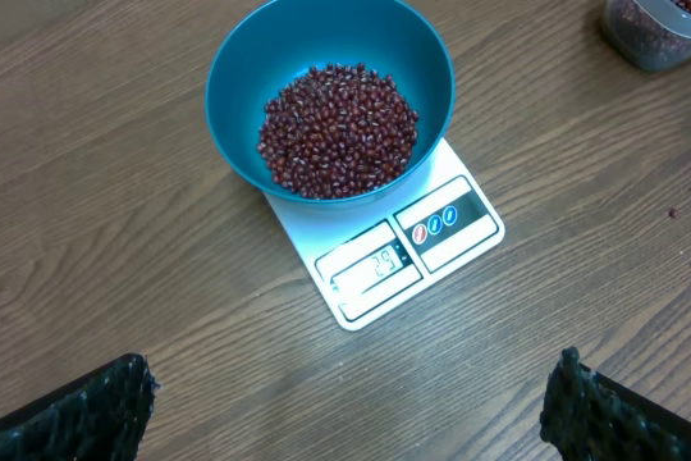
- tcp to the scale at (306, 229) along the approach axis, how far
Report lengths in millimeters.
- 228 mm in the pointing direction.
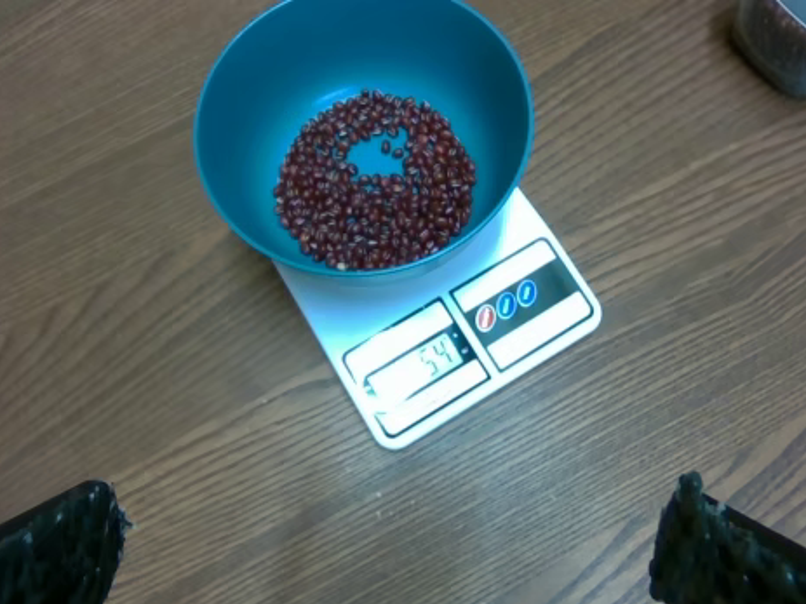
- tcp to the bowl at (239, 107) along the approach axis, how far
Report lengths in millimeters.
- 253 mm in the pointing direction.
